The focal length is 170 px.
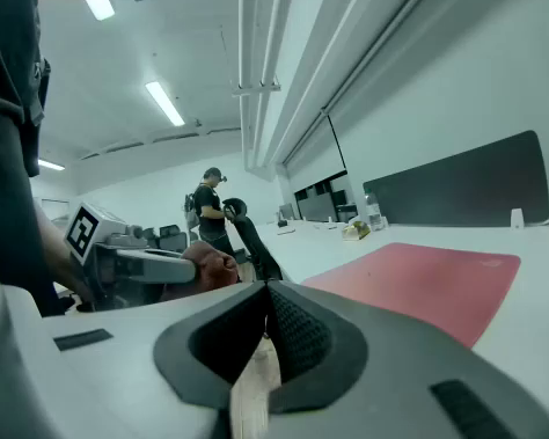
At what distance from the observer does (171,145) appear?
119.99 inches

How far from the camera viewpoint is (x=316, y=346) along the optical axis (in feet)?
0.228

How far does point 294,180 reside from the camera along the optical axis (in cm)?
257.3

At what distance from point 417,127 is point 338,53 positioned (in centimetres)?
64.5

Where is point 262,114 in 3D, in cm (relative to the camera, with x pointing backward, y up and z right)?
(-168.8, 113.9, -12.9)

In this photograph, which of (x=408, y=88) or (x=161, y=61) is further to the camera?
(x=161, y=61)

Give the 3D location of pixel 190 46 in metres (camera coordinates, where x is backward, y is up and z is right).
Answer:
(-1.212, 1.801, -0.901)

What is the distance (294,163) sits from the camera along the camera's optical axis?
238.2 centimetres

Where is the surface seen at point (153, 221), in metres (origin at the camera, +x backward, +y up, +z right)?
(-2.958, -0.105, -2.289)

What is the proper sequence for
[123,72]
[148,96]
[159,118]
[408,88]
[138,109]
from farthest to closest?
1. [159,118]
2. [138,109]
3. [148,96]
4. [123,72]
5. [408,88]

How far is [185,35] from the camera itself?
1.052m

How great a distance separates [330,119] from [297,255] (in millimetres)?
1209

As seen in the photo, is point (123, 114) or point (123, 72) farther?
point (123, 114)

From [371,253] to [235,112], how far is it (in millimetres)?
3108

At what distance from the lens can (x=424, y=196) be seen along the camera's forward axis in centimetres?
56.8

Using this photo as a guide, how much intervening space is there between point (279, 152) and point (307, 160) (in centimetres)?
63.7

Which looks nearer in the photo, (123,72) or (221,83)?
(123,72)

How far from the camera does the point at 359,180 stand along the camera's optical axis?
1272 mm

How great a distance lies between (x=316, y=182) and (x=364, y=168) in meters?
0.802

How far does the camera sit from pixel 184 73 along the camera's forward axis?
5.167 ft

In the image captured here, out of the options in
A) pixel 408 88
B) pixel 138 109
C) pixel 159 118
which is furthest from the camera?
pixel 159 118

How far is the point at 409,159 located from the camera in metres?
0.812

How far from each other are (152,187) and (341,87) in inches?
135.90
